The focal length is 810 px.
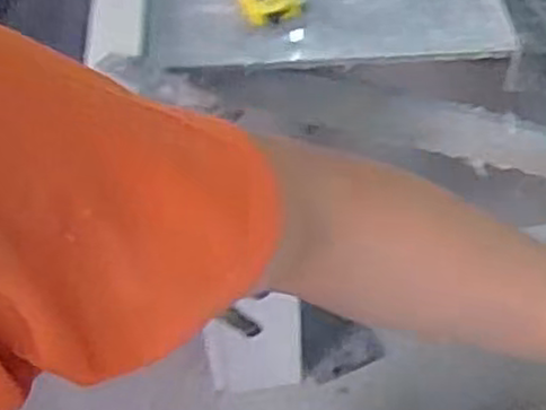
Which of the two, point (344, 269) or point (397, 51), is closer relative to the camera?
point (344, 269)

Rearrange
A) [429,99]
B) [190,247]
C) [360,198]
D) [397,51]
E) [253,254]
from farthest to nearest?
[429,99] > [397,51] > [360,198] > [253,254] > [190,247]

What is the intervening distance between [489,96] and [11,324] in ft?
3.183

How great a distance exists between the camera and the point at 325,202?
39.8 cm

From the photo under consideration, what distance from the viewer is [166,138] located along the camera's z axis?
12.41 inches

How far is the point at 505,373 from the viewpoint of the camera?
153.2 cm

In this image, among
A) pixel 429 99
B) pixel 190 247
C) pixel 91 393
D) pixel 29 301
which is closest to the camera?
pixel 29 301

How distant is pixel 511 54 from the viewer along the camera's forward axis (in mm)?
837

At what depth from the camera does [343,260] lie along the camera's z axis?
41.4cm

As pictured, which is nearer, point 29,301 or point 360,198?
point 29,301

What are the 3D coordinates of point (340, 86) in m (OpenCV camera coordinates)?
(0.094, -0.166, 1.123)

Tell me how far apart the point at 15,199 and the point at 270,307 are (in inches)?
54.53

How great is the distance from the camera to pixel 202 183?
0.324 m

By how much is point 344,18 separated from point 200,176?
0.594 m

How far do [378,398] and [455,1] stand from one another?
914 mm

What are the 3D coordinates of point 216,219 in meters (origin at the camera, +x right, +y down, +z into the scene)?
(-0.022, 0.006, 0.325)

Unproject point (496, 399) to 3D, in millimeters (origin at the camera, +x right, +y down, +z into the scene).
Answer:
(428, 372, 1524)

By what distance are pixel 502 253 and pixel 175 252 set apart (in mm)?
186

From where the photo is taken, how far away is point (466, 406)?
1.532 m

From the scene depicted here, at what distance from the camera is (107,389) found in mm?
1574

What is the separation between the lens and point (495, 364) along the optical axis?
154.1 cm

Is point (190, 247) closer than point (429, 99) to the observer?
Yes

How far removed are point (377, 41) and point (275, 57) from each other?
10.9cm
